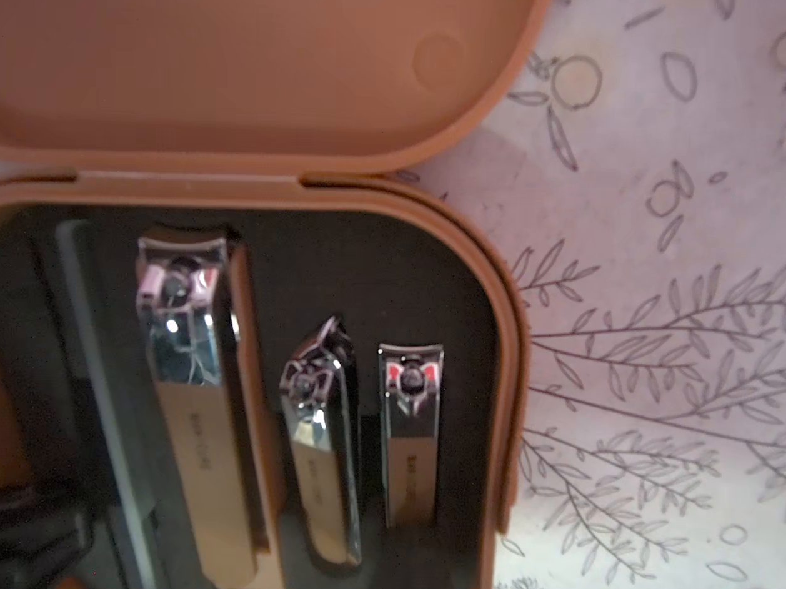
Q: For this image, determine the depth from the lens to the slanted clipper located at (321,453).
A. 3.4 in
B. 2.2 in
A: A. 3.4 in
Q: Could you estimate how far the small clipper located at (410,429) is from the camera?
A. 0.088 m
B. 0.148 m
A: A. 0.088 m
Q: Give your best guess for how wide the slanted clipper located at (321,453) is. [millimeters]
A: 13 mm
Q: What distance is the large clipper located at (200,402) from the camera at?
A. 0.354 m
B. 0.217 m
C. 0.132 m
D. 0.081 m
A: D. 0.081 m
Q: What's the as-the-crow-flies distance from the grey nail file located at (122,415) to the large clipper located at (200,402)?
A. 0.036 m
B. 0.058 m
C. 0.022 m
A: C. 0.022 m
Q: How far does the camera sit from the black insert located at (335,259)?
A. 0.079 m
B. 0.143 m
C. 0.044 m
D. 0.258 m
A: A. 0.079 m
